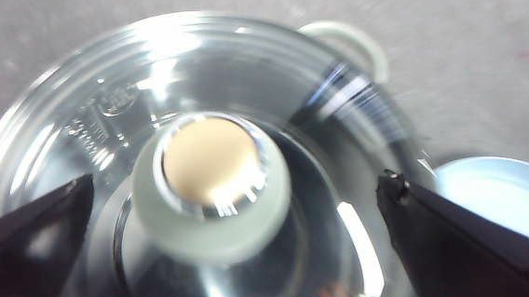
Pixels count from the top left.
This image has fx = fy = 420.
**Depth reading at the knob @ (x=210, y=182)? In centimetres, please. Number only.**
16.9

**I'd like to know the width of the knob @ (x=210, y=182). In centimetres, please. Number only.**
3.8

